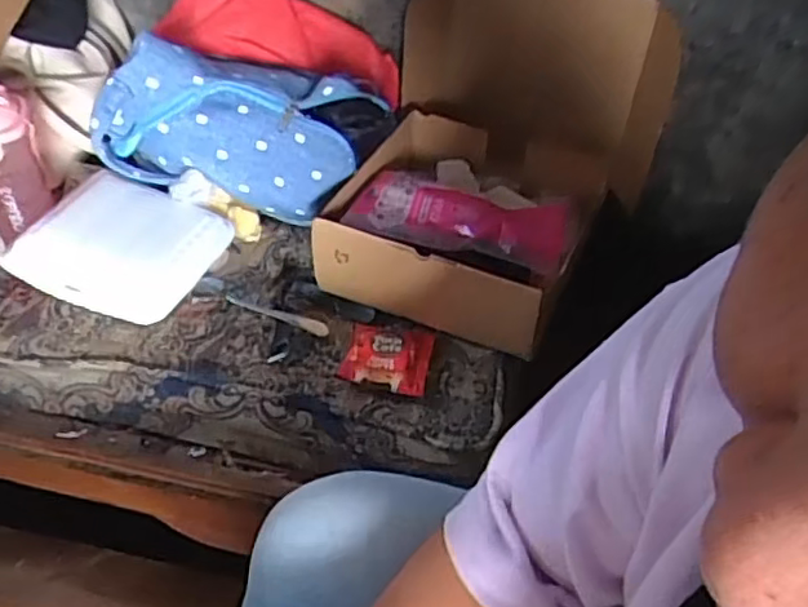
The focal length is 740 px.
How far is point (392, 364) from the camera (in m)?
0.762
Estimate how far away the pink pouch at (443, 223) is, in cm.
81.1
